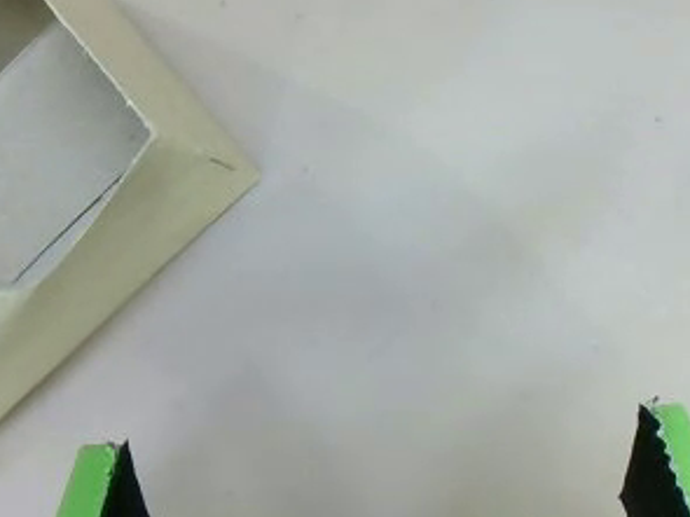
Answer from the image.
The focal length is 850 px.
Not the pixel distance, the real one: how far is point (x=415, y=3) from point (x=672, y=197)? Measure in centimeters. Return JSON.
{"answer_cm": 9.4}
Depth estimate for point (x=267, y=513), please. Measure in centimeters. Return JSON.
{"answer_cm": 24.2}
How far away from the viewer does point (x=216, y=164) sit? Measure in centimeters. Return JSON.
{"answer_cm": 20.8}
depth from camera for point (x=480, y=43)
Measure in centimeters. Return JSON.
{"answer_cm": 23.9}
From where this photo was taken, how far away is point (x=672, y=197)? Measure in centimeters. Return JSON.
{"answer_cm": 23.0}
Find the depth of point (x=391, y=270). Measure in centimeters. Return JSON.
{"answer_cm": 24.0}
